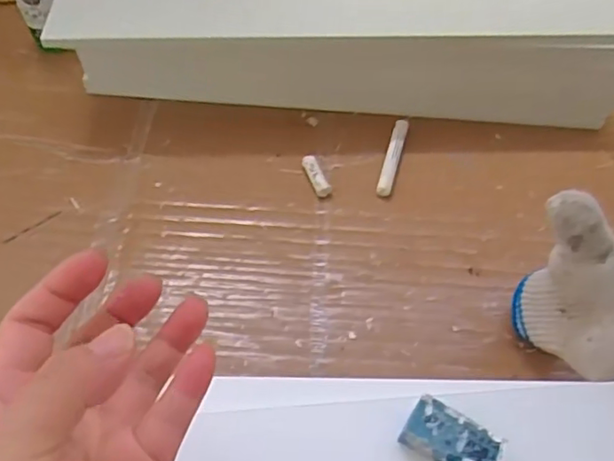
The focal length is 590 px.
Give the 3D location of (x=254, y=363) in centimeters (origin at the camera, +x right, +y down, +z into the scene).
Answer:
(-3.9, 10.0, 43.8)

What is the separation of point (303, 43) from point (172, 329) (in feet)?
1.28

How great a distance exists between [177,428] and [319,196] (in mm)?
326

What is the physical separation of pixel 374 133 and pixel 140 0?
25.1cm

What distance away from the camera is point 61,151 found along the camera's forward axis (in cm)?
55.5

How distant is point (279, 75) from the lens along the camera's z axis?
58.2 centimetres

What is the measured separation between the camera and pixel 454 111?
0.59m

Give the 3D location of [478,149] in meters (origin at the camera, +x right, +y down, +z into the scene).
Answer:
(0.165, -0.078, 0.564)

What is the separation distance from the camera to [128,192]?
533 mm

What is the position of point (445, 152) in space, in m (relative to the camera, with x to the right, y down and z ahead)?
(0.132, -0.075, 0.557)

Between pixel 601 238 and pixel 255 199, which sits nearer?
pixel 601 238

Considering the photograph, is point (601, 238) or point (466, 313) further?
point (466, 313)

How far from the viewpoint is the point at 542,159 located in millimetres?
565

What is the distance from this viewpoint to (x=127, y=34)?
501mm

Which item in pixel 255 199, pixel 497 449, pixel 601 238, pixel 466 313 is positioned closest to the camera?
pixel 497 449

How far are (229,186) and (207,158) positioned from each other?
0.04 meters

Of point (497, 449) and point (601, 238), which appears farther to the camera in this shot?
point (601, 238)

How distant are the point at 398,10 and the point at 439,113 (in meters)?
0.11

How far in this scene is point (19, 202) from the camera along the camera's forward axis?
0.52 meters

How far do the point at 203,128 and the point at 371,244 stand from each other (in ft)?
0.68

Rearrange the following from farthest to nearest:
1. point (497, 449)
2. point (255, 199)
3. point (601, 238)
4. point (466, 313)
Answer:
point (255, 199) > point (466, 313) > point (601, 238) > point (497, 449)

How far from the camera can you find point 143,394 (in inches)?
9.26

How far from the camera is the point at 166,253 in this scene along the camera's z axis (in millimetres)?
488
